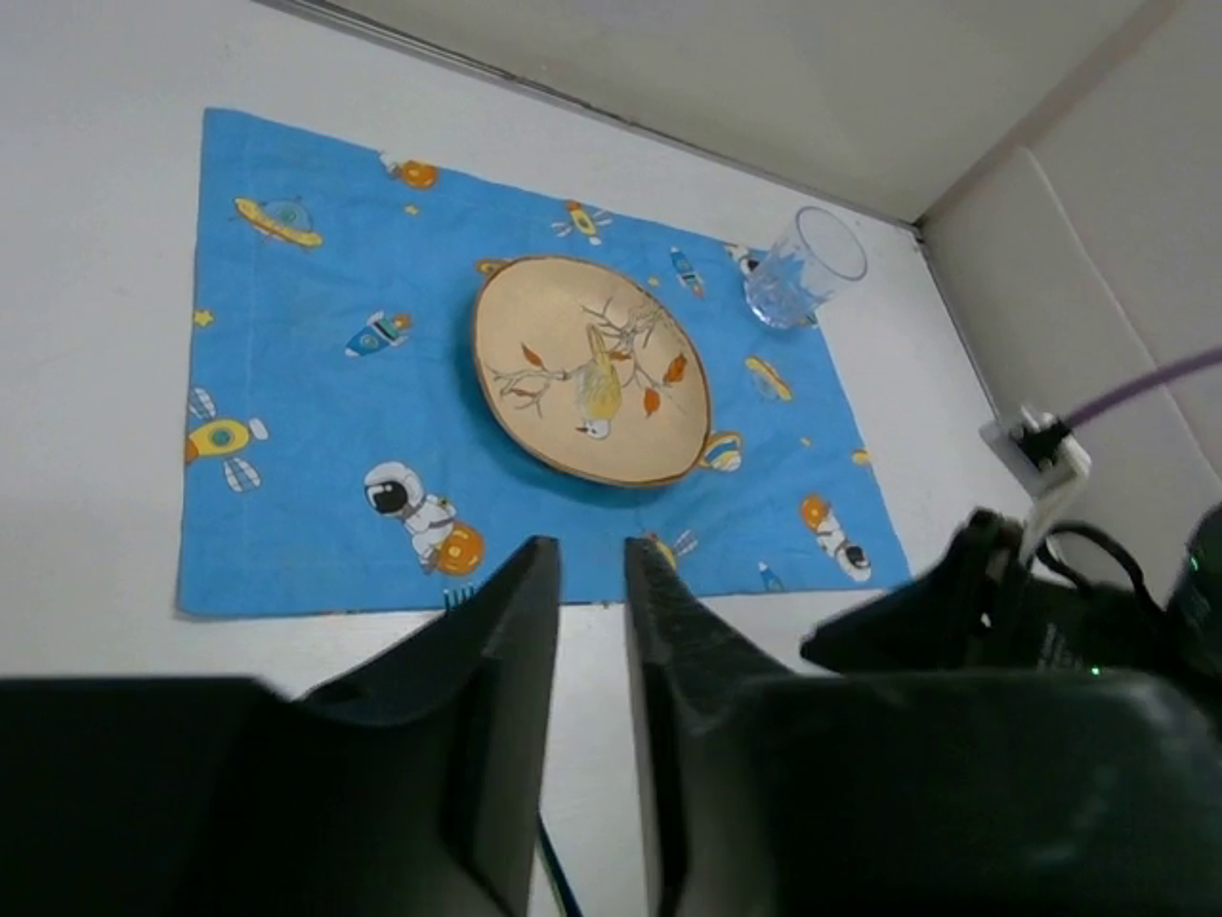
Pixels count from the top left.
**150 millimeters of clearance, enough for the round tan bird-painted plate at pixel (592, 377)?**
no

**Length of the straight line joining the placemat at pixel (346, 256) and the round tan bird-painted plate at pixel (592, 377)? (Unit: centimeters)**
about 19.0 centimeters

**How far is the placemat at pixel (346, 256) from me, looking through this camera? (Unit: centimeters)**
about 50.7 centimeters

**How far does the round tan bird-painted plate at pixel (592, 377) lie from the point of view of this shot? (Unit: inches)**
about 22.0 inches

